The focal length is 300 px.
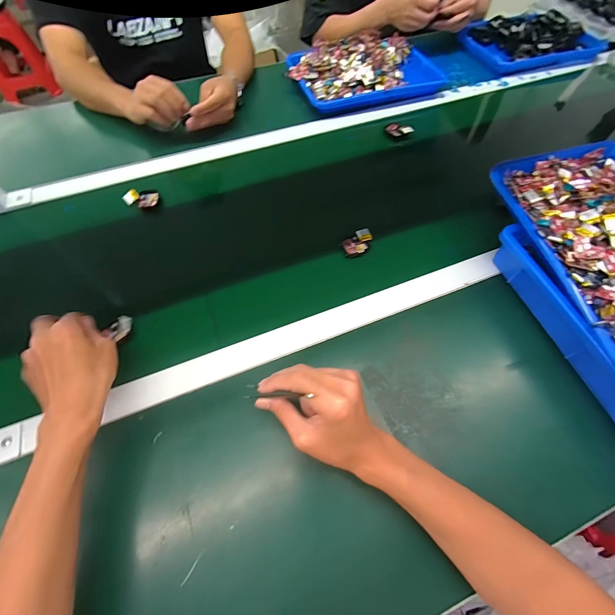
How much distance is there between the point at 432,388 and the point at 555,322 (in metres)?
0.185

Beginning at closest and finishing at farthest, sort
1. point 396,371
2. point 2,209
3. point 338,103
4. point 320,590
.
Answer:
point 320,590
point 396,371
point 2,209
point 338,103

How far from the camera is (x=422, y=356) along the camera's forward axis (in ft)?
1.366

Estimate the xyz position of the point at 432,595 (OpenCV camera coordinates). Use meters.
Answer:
(0.120, 0.277, 0.292)

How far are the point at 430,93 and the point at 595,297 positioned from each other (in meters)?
0.599

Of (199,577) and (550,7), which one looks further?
(550,7)

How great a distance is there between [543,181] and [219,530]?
23.52 inches

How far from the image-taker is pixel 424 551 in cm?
30.9

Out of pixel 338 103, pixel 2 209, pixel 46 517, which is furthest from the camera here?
pixel 338 103

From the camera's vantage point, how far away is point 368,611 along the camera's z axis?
0.954 ft

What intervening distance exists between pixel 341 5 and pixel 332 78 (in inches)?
12.09

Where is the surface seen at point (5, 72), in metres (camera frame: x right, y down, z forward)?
(-1.803, -1.401, 1.815)

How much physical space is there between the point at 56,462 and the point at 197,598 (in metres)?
0.182

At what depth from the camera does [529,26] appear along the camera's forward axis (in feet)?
2.650

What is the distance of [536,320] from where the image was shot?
1.414 ft

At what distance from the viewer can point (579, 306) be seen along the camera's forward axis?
14.28 inches

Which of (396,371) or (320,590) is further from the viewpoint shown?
(396,371)

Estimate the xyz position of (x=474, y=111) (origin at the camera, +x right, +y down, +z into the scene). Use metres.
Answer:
(1.091, -1.278, 1.980)

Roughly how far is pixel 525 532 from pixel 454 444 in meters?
0.094

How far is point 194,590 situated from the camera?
0.291m

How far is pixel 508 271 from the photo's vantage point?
448mm

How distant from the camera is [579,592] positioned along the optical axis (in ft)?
0.831
